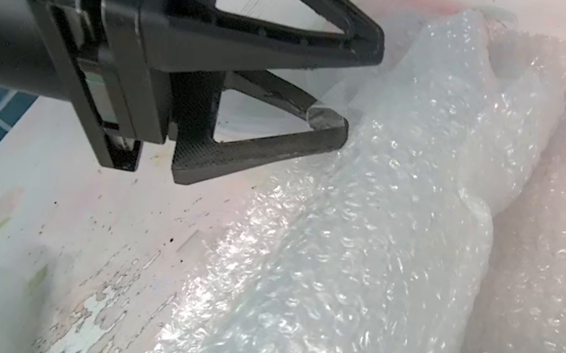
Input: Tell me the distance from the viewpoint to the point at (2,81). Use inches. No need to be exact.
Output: 9 in
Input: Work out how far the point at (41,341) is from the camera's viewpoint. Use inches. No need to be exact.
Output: 16 in
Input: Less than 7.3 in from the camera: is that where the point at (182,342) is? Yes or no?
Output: no
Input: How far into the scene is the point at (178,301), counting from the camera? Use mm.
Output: 348 mm
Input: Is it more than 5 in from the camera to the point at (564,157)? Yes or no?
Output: yes
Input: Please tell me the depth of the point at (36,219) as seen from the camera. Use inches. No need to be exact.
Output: 21 in
